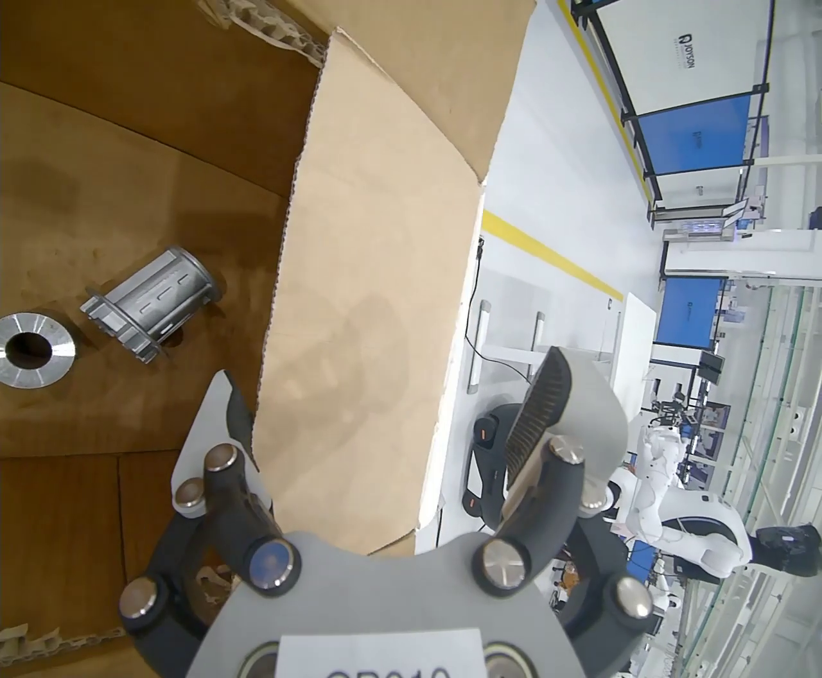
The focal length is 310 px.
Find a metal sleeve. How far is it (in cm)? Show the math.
Pixel: (155, 302)
Opposite edges: (112, 336), (198, 260)
Size in the image = √((198 - 112)² + (336 - 260)²) = 115 px
Actual size ≈ 6.5 cm
Depth = focal length × actual size / size in the image = 310 × 6.5 / 115 = 17.5 cm
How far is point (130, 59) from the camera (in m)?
0.127
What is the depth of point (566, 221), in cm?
204.7
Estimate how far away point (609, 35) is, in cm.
189.1
